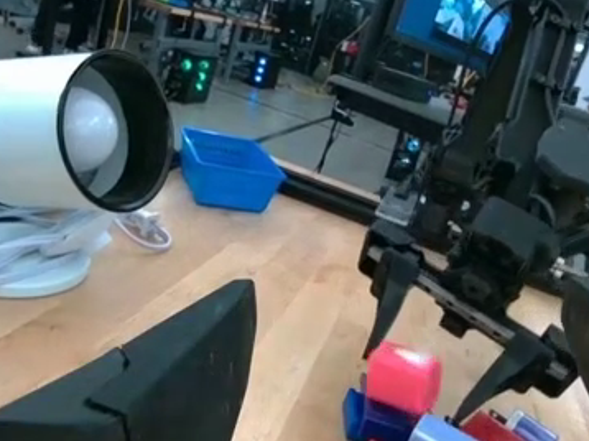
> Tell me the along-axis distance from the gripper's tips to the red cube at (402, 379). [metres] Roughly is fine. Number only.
0.18
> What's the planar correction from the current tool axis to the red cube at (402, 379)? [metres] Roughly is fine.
right: 0.02, then down: 0.16
